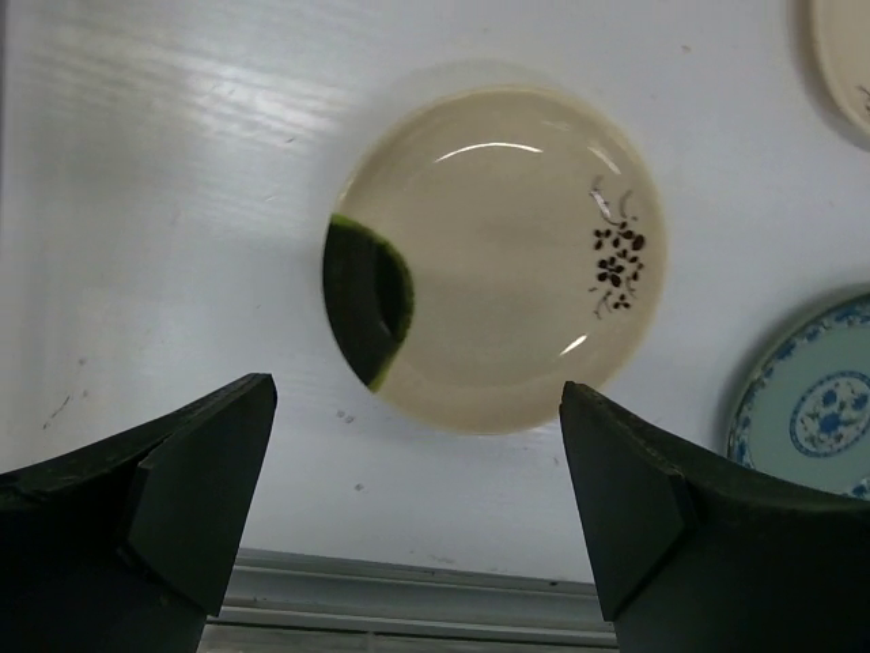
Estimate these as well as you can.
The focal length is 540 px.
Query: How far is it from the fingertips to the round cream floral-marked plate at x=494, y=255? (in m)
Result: 0.112 meters
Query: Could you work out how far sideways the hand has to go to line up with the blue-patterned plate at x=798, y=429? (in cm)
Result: 20.9 centimeters to the right
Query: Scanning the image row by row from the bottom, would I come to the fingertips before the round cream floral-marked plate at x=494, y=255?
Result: yes
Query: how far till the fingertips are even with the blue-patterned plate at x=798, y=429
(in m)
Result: 0.066 meters
